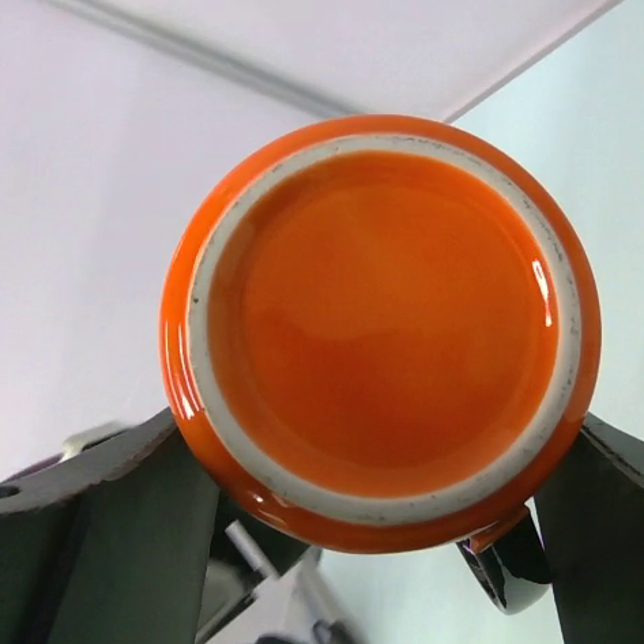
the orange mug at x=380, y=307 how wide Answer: 7.9 centimetres
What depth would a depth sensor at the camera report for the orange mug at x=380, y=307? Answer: 9.9 centimetres
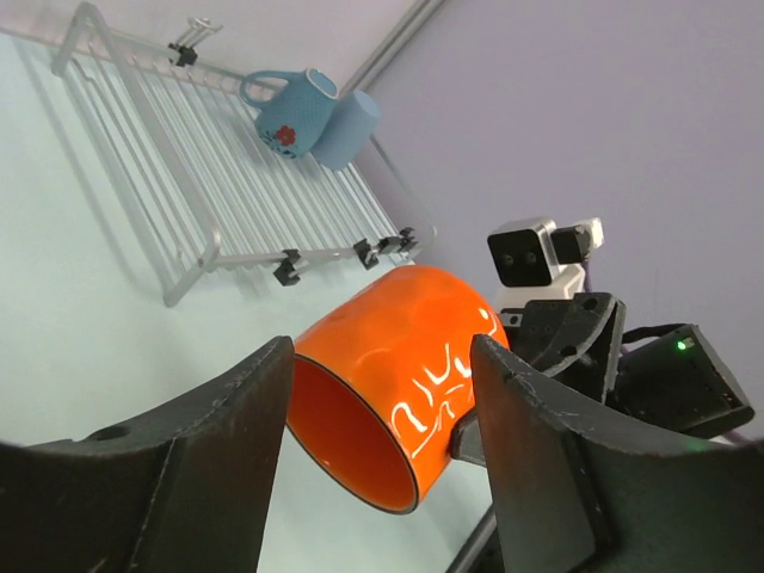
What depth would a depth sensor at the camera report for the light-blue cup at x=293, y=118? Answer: 59.1 centimetres
